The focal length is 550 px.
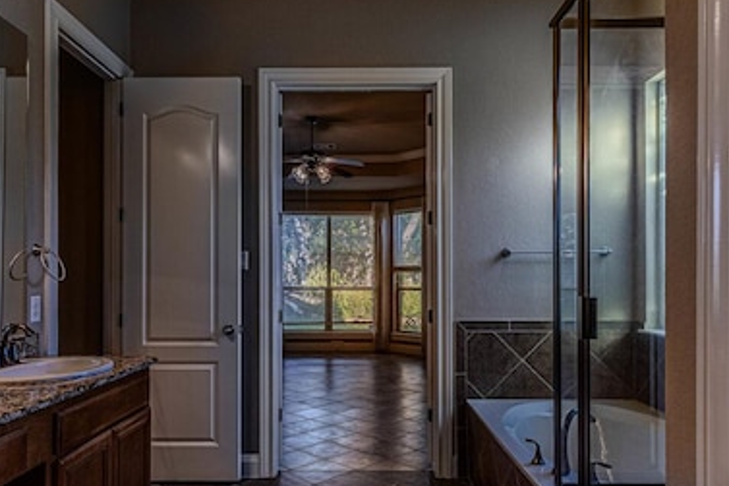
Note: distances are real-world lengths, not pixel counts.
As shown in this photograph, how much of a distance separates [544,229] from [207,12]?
2.42 m

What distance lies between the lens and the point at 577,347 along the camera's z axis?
1.79 m

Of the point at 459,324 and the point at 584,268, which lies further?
the point at 459,324

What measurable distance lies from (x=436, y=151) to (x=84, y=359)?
87.6 inches

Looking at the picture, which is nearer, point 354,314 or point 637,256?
point 637,256

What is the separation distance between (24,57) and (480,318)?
263 centimetres

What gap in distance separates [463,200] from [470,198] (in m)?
0.05

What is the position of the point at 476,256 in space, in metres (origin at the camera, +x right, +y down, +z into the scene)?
(0.67, 0.09, 3.36)

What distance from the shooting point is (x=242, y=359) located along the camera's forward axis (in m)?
3.21

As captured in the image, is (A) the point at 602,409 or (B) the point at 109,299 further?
(B) the point at 109,299

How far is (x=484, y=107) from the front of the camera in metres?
3.43

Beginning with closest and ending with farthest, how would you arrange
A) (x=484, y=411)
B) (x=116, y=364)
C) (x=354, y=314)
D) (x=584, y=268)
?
1. (x=584, y=268)
2. (x=116, y=364)
3. (x=484, y=411)
4. (x=354, y=314)

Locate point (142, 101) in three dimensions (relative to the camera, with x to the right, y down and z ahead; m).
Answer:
(-1.28, -0.80, 3.20)

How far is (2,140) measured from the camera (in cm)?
210

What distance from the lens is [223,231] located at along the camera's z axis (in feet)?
10.4

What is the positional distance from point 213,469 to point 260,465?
273mm

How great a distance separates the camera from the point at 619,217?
200 cm

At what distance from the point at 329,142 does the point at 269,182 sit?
3827 millimetres

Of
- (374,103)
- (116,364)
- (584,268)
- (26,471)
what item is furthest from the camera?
(374,103)

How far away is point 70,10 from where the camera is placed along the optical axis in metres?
2.72

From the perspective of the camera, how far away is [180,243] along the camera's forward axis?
3.15m

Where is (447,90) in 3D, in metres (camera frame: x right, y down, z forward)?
(0.49, -0.89, 3.39)

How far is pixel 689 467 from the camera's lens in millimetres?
938
